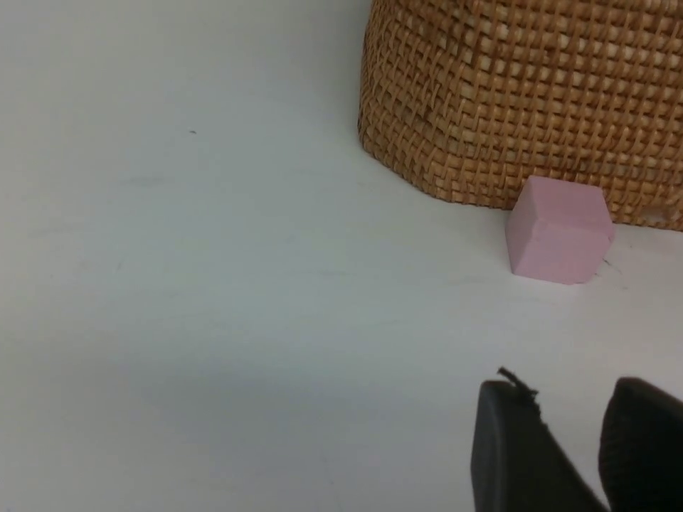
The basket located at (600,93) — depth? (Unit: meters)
About 0.290 m.
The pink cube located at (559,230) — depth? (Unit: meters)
About 0.285 m.
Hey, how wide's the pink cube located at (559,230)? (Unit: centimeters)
About 5.1 cm.
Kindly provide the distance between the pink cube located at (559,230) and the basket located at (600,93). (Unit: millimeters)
About 65 mm.
